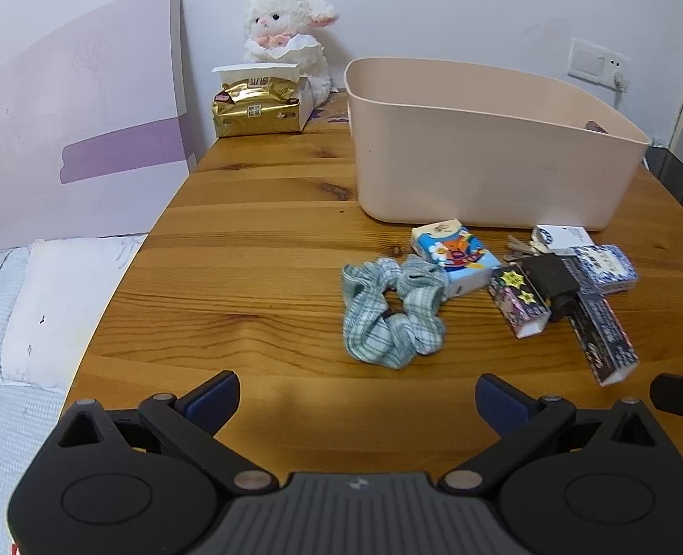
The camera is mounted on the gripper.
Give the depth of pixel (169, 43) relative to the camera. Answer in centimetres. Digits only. 50.7
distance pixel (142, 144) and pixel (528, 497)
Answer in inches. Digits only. 30.9
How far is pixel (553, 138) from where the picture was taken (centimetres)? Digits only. 22.9
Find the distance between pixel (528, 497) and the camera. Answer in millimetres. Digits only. 48
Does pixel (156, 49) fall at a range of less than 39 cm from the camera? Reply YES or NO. NO
